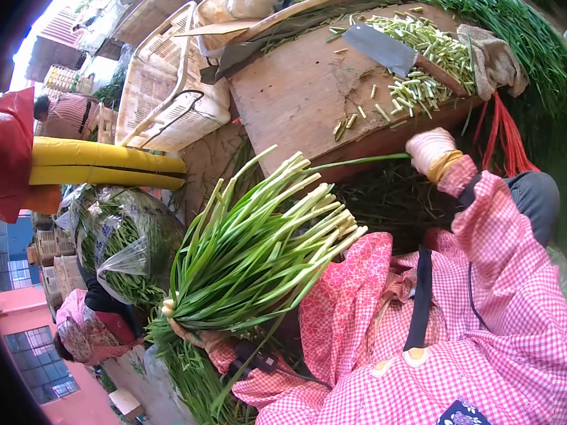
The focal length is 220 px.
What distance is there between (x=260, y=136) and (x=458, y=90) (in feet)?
1.454

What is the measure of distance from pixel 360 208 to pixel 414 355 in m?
0.473

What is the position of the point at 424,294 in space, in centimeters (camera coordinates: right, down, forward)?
(21.5, 13.0, 27.0)

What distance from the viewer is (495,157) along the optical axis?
0.395 metres

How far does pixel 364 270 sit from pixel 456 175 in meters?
0.232

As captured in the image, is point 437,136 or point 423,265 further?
point 423,265

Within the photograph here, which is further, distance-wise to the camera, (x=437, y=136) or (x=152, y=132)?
(x=152, y=132)

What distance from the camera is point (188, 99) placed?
2.022 feet

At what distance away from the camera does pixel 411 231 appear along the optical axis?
0.555 meters

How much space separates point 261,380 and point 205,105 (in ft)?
2.674

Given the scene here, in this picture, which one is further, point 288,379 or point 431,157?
point 288,379

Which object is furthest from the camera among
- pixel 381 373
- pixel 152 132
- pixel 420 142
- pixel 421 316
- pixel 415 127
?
pixel 152 132

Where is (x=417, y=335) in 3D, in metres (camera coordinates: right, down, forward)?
(0.186, 0.178, 0.231)

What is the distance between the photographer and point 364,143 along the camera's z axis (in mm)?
414

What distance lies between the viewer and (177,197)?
39.60 inches

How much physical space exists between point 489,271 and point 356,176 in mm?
507

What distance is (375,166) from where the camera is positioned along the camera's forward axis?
2.067 ft

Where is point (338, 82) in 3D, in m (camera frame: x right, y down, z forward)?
(0.110, -0.280, 0.396)

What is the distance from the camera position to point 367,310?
29.4 cm

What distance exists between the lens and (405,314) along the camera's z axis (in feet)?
0.891

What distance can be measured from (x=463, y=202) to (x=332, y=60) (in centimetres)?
40.6

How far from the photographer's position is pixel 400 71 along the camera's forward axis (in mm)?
334

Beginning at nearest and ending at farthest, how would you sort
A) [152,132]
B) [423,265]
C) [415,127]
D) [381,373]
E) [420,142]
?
[381,373] < [420,142] < [423,265] < [415,127] < [152,132]
